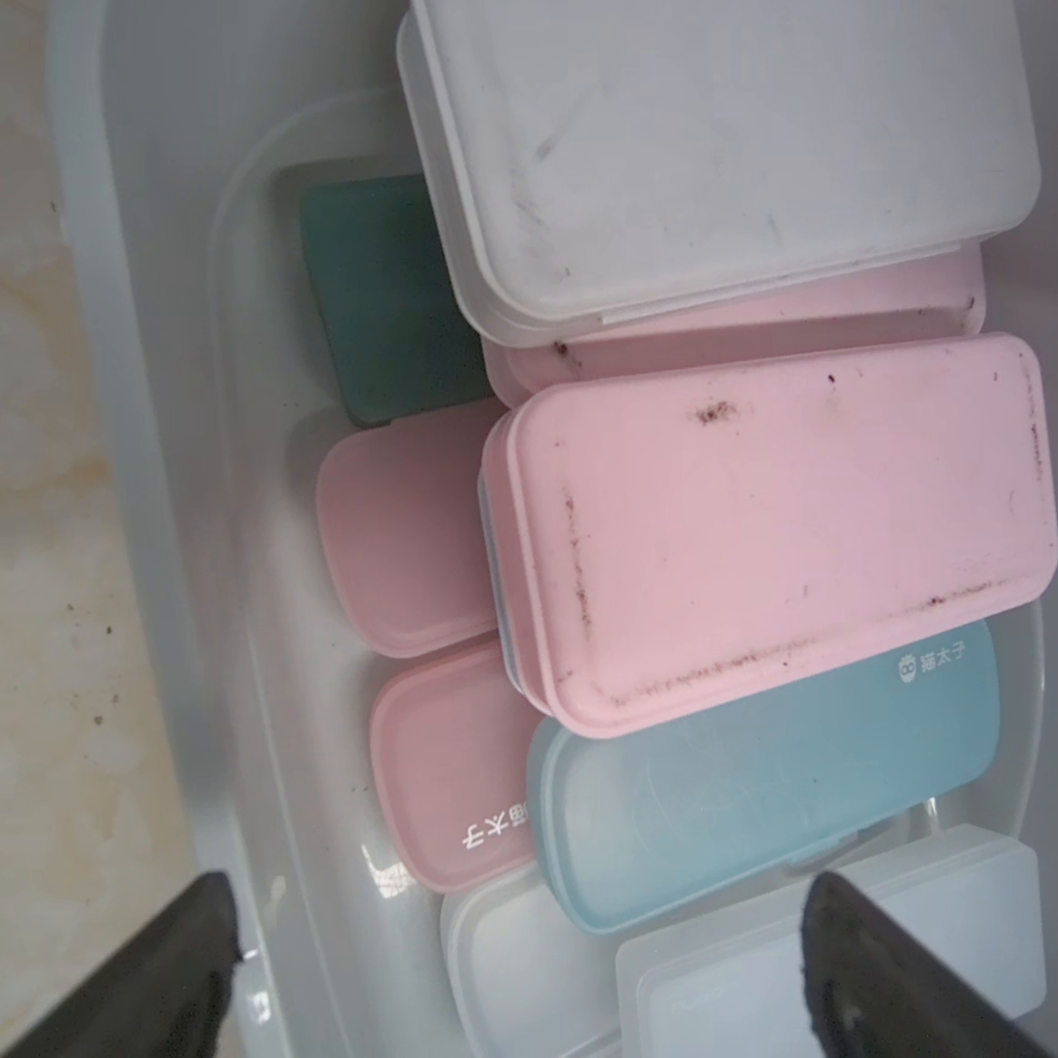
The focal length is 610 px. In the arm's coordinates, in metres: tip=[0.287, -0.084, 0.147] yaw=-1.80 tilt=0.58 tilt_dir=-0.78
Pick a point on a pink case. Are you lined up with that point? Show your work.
Pink case: pixel (769, 524)
Spot straight below the gripper: (388, 707)
Gap right in the picture ≈ 0.097 m
Gap up in the picture ≈ 0.056 m
Picture right, in the arm's axes = (cos(yaw), sin(yaw)) = (cos(-1.80), sin(-1.80)) = (-0.227, -0.974)
Picture up, in the arm's axes = (-sin(yaw), cos(yaw)) = (0.974, -0.227)
Move = gap right × picture right + gap up × picture up = 0.097 × (-0.227, -0.974) + 0.056 × (0.974, -0.227) = (0.033, -0.107) m
New position = tip + move = (0.287, -0.084) + (0.033, -0.107) = (0.320, -0.191) m
Length of the move = √(0.033² + (-0.107)²) = 0.112 m
Lined up (within 0.02 m)? 0.112 ≥ 0.02, so no
